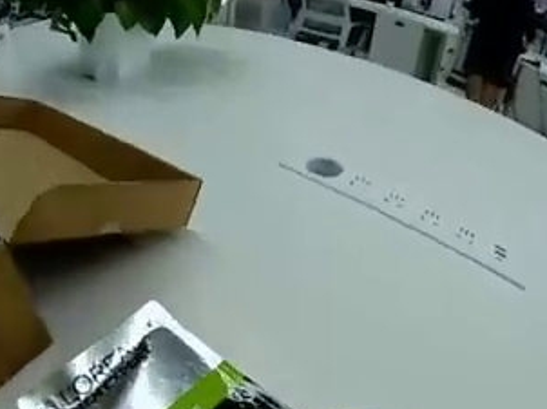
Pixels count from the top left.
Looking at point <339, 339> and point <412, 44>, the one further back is point <412, 44>.
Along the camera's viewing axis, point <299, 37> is 322.0cm out.
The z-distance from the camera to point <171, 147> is 42.9cm.
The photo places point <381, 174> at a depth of 43.2cm.
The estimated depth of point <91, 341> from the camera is 21.6cm.
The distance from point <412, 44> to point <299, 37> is 103.5cm.
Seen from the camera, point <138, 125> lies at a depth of 47.3cm.
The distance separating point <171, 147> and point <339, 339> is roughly 29.4cm.
